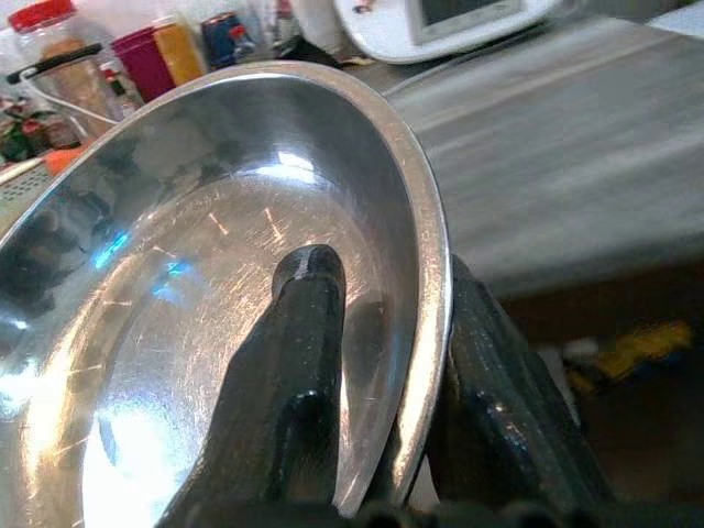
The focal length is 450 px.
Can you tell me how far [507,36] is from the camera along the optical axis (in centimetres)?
47.5

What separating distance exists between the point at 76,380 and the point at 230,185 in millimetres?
86

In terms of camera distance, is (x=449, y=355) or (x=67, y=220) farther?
(x=67, y=220)

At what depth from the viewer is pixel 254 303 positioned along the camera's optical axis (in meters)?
0.14

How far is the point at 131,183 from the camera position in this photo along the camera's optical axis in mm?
164

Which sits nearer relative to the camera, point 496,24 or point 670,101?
point 670,101

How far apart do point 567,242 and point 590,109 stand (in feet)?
0.47

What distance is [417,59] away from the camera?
0.49 m

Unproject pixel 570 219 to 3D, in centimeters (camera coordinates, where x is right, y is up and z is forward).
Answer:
(9.2, 1.7, 19.0)

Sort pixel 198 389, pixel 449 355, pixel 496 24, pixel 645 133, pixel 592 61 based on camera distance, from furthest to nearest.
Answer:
pixel 496 24 > pixel 592 61 > pixel 645 133 > pixel 198 389 > pixel 449 355

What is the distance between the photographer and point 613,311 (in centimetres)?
18.1

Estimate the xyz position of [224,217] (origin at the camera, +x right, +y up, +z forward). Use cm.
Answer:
(-4.6, 1.5, 15.9)

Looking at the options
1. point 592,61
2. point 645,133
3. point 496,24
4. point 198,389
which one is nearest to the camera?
point 198,389

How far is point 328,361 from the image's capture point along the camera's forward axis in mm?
65

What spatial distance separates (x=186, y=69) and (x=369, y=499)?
0.81 meters

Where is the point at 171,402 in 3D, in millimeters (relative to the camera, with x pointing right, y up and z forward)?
(-54, -43, 131)

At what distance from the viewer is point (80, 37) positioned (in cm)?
74.6

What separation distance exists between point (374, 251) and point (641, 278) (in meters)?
0.12

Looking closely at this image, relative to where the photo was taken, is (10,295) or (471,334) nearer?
(471,334)

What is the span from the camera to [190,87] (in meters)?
0.14

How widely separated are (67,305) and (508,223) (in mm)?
183

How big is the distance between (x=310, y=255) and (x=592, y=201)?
154 millimetres

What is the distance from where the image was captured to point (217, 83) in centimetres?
13.8
